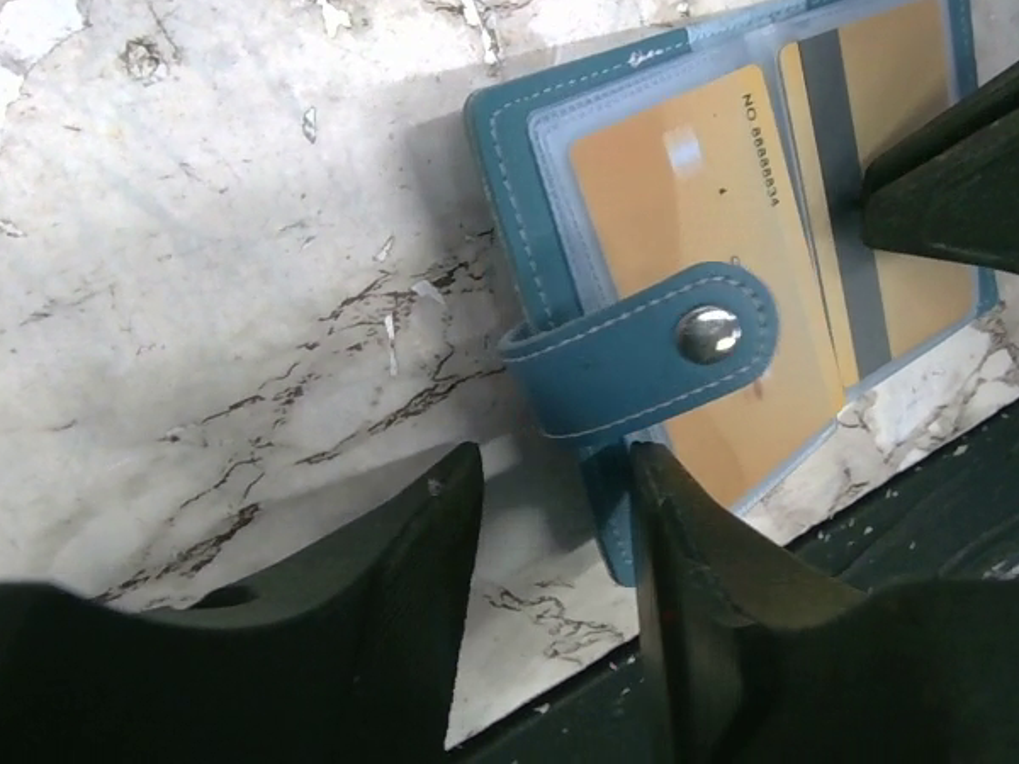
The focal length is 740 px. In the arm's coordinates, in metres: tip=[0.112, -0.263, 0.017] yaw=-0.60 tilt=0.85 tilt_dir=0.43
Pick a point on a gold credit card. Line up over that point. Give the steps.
Gold credit card: at (681, 170)
Going straight down, the gripper lands at: (529, 443)
Gap right in the picture ≈ 0.025 m
Gap up in the picture ≈ 0.057 m
Picture right, in the arm's axes = (cos(yaw), sin(yaw)) = (cos(-0.60), sin(-0.60)) = (0.825, -0.565)
Picture up, in the arm's axes = (-sin(yaw), cos(yaw)) = (0.565, 0.825)
Move = gap right × picture right + gap up × picture up = 0.025 × (0.825, -0.565) + 0.057 × (0.565, 0.825) = (0.053, 0.033) m
Goal = tip + move = (0.112, -0.263) + (0.053, 0.033) = (0.165, -0.230) m
Distance to move = √(0.053² + 0.033²) = 0.062 m
Lined up to begin with (within 0.02 m)? 0.062 ≥ 0.02, so no
